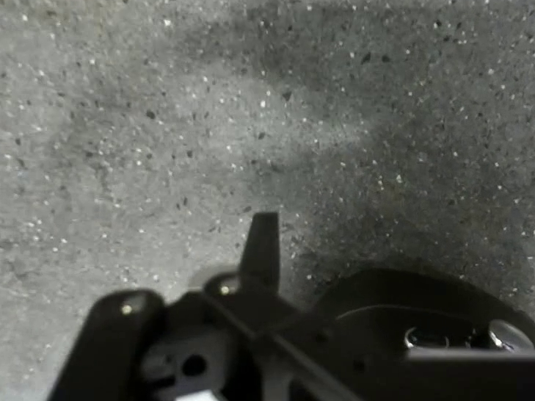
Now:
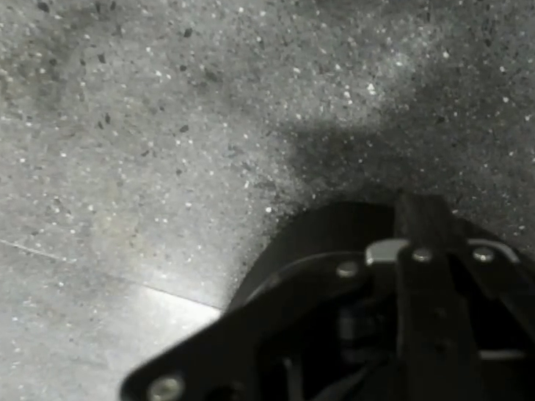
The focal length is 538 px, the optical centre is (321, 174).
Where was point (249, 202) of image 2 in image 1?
[294, 270]
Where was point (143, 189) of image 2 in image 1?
[204, 260]
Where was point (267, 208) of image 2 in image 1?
[308, 276]
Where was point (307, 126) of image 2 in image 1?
[347, 207]
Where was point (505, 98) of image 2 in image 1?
[499, 186]
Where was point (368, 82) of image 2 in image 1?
[397, 173]
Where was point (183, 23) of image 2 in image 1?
[259, 128]
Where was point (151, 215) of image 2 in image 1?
hidden
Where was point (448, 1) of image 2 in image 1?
[457, 116]
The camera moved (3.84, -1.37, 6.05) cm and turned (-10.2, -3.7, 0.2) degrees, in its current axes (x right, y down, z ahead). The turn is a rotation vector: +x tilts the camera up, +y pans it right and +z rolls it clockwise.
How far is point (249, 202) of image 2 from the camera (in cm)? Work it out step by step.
In image 1: (294, 270)
Lens distortion: small
Without the rotation = (294, 270) rotated by (10.2, 3.7, -0.2) degrees = (329, 173)
Shift in x = 329 − 249 = 80 px
Pixels from centre = 329 − 321 = 8 px
Depth = (focal length × move right − pixels from centre × move ahead) / shift = (538 × 3.84 − 8 × 6.05) / 80 = (2065.92 − 48.4) / 80 = 2017.52 / 80 = 25.2 cm
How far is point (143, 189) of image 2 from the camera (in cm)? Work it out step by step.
In image 1: (204, 260)
Lens distortion: small
Without the rotation = (204, 260) rotated by (10.2, 3.7, -0.2) degrees = (241, 163)
Shift in x = 241 − 143 = 98 px
Pixels from centre = 241 − 321 = -80 px
Depth = (focal length × move right − pixels from centre × move ahead) / shift = (538 × 3.84 − (-80) × 6.05) / 98 = (2065.92 − (-484)) / 98 = 2549.92 / 98 = 26.0 cm
